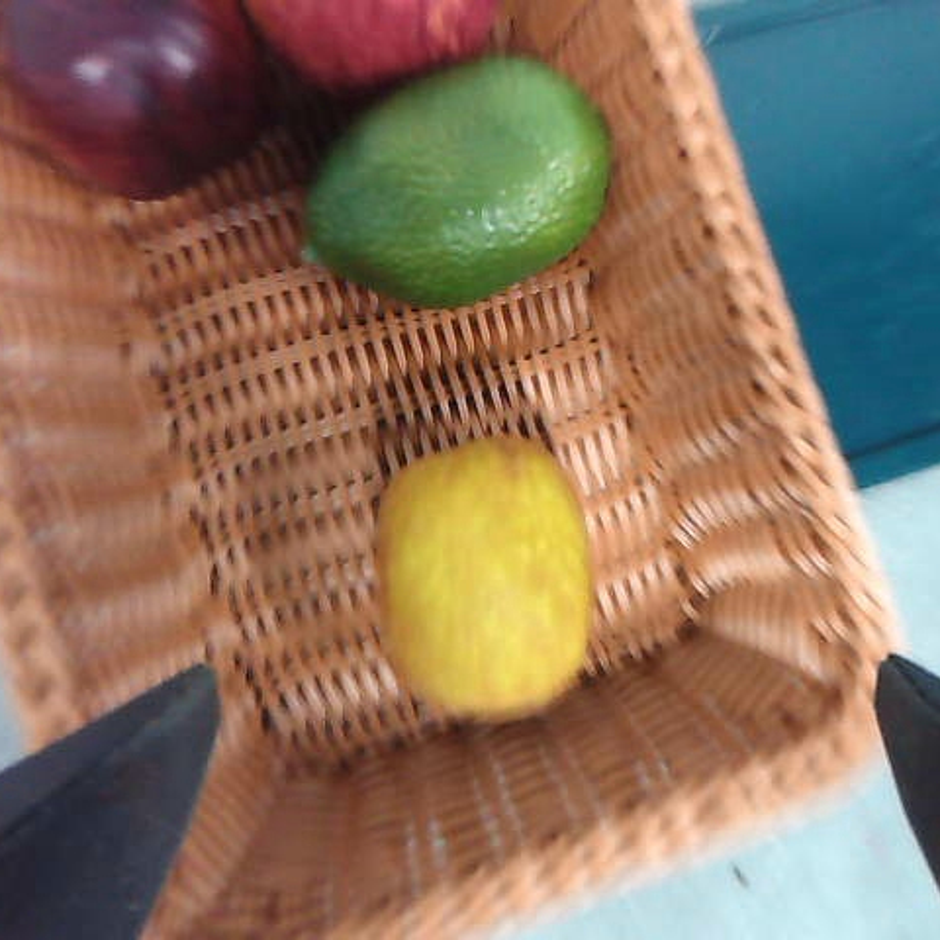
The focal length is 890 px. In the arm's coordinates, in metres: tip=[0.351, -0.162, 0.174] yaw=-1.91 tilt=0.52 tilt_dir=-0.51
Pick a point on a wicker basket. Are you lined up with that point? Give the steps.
Wicker basket: at (735, 492)
Where the gripper would land: (522, 655)
Offset right in the image ≈ 0.057 m
Offset up in the image ≈ 0.041 m
Image right, in the arm's axes = (cos(yaw), sin(yaw)) = (cos(-1.91), sin(-1.91)) = (-0.333, -0.943)
Image up, in the arm's axes = (-sin(yaw), cos(yaw)) = (0.943, -0.333)
Move = offset right · image right + offset up · image up = 0.057 · (-0.333, -0.943) + 0.041 · (0.943, -0.333) = (0.020, -0.067) m
Goal = tip + move = (0.351, -0.162) + (0.020, -0.067) = (0.371, -0.229) m
Length of the move = √(0.020² + (-0.067)²) = 0.070 m
Lined up (within 0.02 m)? 0.070 ≥ 0.02, so no
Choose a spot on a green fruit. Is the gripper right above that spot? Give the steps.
Green fruit: at (459, 181)
Where the gripper would land: (522, 655)
Offset right in the image ≈ -0.016 m
Offset up in the image ≈ 0.113 m
Image right, in the arm's axes = (cos(yaw), sin(yaw)) = (cos(-1.91), sin(-1.91)) = (-0.333, -0.943)
Image up, in the arm's axes = (-sin(yaw), cos(yaw)) = (0.943, -0.333)
Move = offset right · image right + offset up · image up = -0.016 · (-0.333, -0.943) + 0.113 · (0.943, -0.333) = (0.112, -0.023) m
Goal = tip + move = (0.351, -0.162) + (0.112, -0.023) = (0.463, -0.185) m
Length of the move = √(0.112² + (-0.023)²) = 0.114 m
Lined up (within 0.02 m)? 0.114 ≥ 0.02, so no
